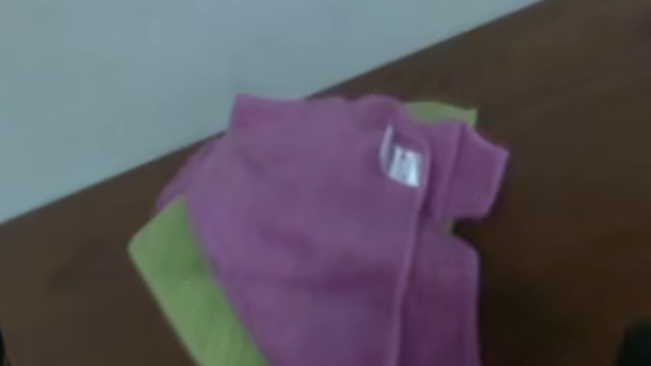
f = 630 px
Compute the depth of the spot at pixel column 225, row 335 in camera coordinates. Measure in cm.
33.1 centimetres
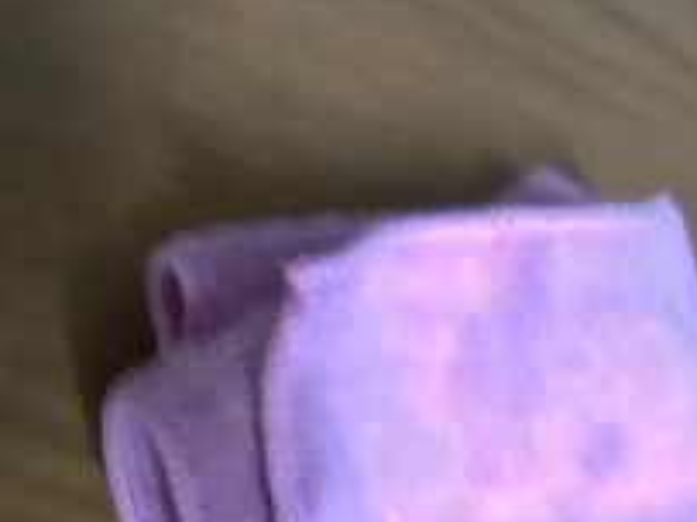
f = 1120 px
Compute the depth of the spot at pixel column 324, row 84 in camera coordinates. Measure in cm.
28.3 centimetres
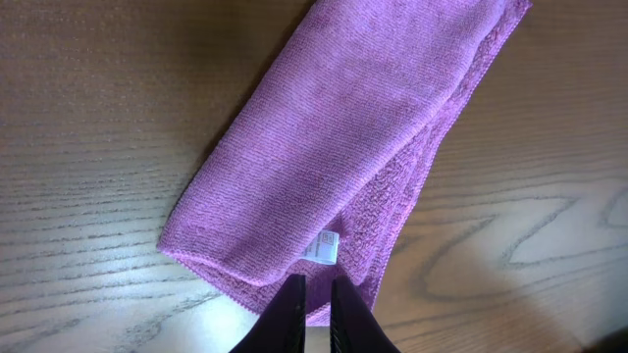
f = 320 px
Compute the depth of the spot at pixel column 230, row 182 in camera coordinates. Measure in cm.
17.8 centimetres
